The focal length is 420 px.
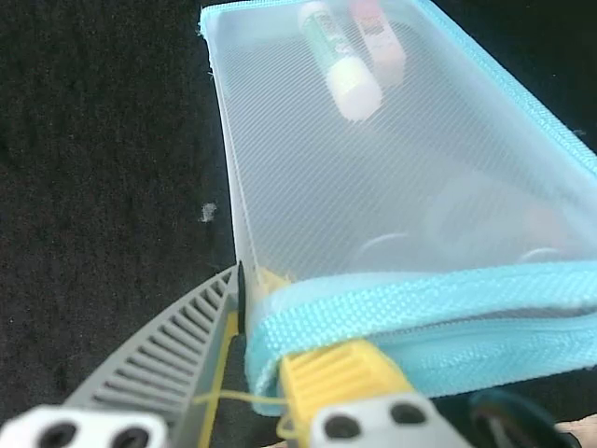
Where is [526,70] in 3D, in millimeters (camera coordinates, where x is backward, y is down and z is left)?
(-331, -121, -179)

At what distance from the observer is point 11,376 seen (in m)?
0.27

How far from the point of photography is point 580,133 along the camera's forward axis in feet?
1.06

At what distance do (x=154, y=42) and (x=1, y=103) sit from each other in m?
0.12

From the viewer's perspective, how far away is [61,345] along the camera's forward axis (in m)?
0.27

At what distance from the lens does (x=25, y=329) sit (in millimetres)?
273

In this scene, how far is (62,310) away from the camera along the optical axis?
0.27 metres

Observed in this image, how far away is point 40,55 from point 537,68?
0.38m

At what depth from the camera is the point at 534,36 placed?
0.33 metres

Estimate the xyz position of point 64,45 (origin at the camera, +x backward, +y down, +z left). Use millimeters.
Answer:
(-317, -135, 175)

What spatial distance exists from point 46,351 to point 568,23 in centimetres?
44.9

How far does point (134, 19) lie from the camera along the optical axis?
1.043 feet

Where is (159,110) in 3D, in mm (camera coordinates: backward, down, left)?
(-300, -81, 98)

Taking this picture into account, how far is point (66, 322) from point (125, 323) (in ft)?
0.13

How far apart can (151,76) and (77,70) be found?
0.185 feet

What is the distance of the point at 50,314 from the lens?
27.4cm

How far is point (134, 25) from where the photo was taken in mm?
317

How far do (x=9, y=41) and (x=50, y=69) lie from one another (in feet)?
0.15
